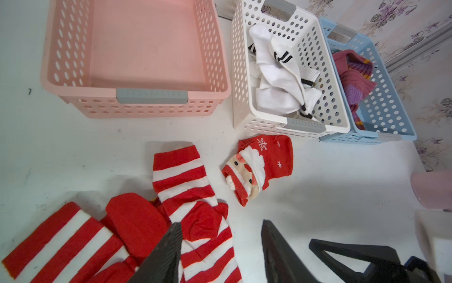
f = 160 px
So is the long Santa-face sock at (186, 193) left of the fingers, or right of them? left
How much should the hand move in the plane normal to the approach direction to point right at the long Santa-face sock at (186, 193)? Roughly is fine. left by 0.05 metres, down by 0.08 metres
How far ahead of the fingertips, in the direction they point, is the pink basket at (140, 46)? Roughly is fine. 0.28 metres
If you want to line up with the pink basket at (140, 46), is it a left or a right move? left
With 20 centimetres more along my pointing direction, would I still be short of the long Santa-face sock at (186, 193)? no
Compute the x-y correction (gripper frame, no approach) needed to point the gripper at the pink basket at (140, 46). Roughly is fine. left by 0.16 metres, up by 0.10 metres
